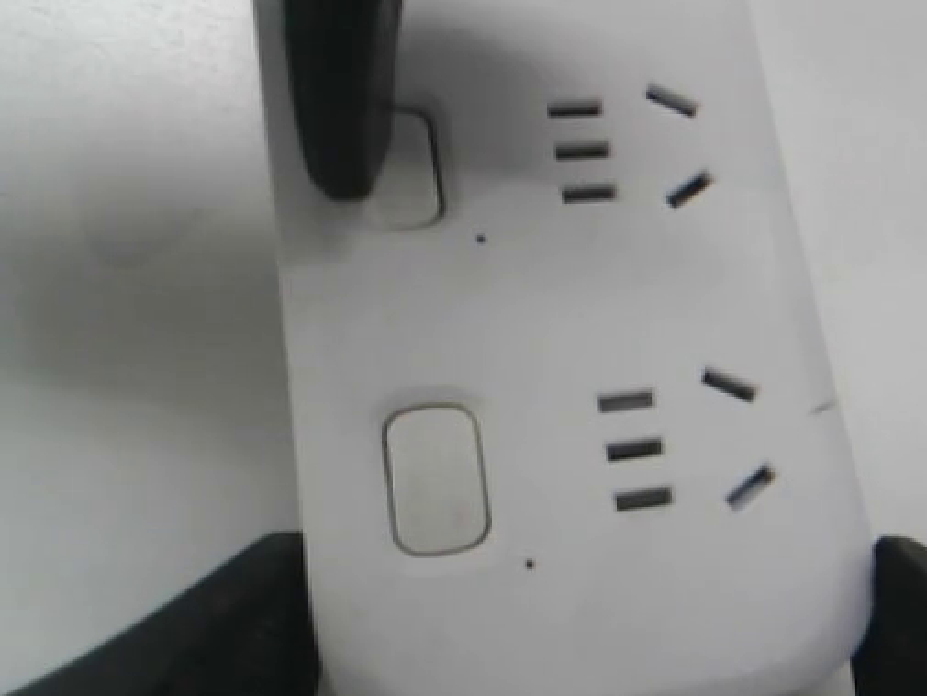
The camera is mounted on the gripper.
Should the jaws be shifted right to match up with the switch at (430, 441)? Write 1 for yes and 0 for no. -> 0
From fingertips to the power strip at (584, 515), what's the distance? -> About 0.03 metres from the power strip at (584, 515).
